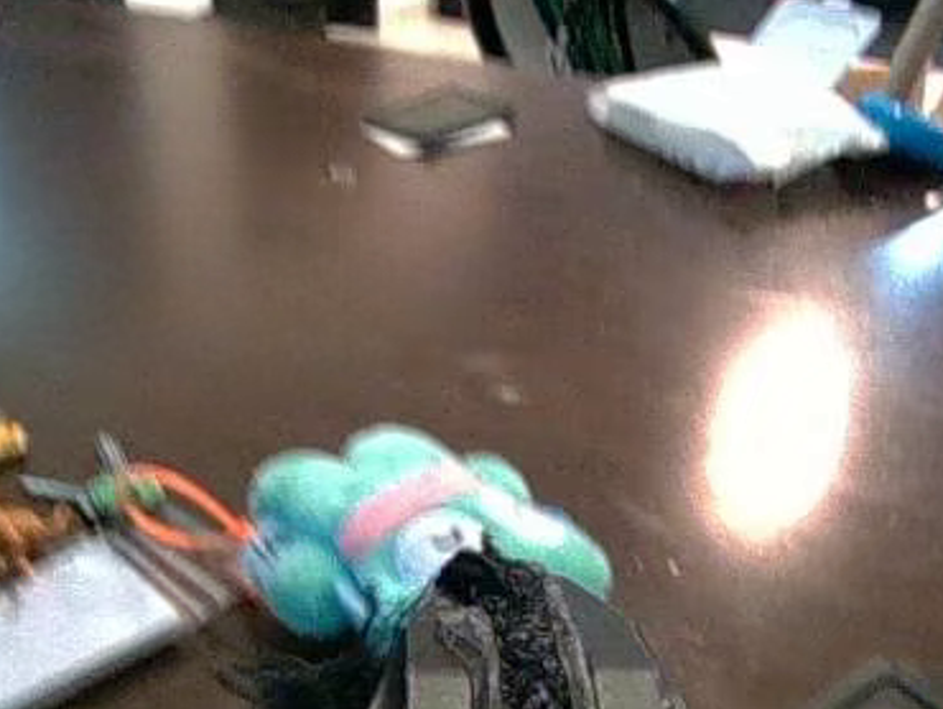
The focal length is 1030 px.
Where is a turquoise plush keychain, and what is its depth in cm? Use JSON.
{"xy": [363, 526], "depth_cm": 25.8}
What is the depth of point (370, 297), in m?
0.447
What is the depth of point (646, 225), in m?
0.511
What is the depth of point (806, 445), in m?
0.355
